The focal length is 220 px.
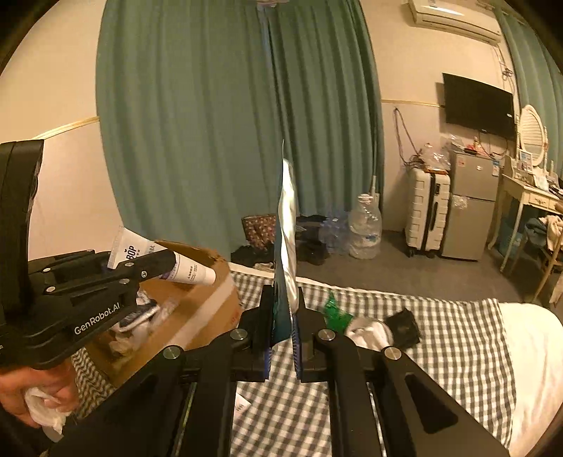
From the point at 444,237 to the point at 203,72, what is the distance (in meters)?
1.981

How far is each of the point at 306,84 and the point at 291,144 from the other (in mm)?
610

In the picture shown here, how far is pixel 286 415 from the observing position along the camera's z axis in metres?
0.228

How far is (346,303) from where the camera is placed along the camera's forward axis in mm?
402

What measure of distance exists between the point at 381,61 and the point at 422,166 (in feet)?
3.151

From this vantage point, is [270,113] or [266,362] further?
[270,113]

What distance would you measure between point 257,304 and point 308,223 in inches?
69.17

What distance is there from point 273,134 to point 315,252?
3.680 feet

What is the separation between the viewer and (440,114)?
46.26 inches

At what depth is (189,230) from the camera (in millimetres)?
1138

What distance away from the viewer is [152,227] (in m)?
0.939

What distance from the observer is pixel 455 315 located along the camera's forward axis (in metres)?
0.298

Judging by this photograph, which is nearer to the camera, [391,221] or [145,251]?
[145,251]

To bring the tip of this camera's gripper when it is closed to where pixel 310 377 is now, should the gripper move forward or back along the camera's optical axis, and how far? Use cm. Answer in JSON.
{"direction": "back", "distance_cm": 6.5}

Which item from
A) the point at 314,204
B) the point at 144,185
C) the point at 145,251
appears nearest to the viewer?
the point at 145,251

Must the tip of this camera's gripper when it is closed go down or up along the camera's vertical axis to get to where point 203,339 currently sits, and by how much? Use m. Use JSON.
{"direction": "down", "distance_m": 0.125}

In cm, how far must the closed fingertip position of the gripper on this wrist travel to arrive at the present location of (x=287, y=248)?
4.9

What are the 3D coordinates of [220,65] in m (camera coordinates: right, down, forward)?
(-0.416, -1.153, 1.087)

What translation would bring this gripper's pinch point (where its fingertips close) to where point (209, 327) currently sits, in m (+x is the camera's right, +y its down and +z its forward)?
(-0.116, 0.108, 0.178)

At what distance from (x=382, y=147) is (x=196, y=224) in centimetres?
153.7

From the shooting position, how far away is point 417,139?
1.376 m

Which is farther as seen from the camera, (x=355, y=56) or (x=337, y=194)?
(x=337, y=194)

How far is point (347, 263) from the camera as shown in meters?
1.494

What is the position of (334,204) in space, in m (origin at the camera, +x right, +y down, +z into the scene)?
(0.517, -0.303, 2.066)

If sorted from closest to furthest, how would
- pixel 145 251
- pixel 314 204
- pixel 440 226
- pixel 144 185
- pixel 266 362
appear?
pixel 266 362 → pixel 145 251 → pixel 144 185 → pixel 440 226 → pixel 314 204

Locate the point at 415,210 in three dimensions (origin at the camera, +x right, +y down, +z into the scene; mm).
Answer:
(925, -176, 1292)

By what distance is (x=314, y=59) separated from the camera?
1458 mm
